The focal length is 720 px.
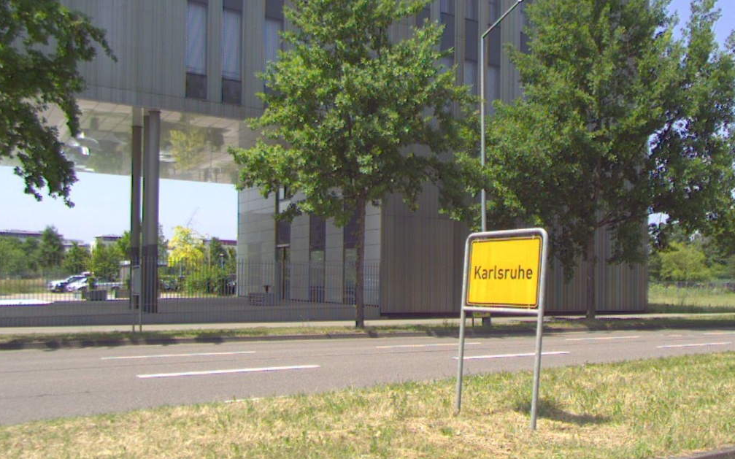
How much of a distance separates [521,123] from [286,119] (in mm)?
8340

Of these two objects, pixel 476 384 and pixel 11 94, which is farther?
pixel 11 94

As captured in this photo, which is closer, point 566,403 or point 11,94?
point 566,403

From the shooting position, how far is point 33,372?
10758 mm

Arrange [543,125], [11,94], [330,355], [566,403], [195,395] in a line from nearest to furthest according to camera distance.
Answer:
1. [566,403]
2. [195,395]
3. [330,355]
4. [11,94]
5. [543,125]

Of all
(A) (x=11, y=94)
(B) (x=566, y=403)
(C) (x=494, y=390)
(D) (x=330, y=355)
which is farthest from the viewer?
(A) (x=11, y=94)

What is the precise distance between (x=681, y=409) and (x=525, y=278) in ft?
6.28

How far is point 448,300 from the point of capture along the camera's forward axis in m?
31.4

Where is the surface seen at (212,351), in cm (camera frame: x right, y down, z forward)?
(-297, 227, 1392)

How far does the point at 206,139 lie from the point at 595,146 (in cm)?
1670

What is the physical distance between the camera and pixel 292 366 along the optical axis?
37.8 feet

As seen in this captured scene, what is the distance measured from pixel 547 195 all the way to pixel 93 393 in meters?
18.8

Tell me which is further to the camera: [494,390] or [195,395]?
[195,395]

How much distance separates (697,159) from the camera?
2382 centimetres

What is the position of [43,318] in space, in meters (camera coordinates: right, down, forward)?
(-10.40, 2.77, 23.46)

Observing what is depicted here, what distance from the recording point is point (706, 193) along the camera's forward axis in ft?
92.5

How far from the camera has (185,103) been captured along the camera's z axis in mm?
26110

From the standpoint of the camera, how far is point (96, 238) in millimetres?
68106

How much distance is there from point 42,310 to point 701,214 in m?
27.7

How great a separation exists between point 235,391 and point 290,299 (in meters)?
22.4

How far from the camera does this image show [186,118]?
27779 millimetres

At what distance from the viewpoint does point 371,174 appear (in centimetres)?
2118

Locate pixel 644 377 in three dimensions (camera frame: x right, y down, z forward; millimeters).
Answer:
(3400, 1747, 8606)
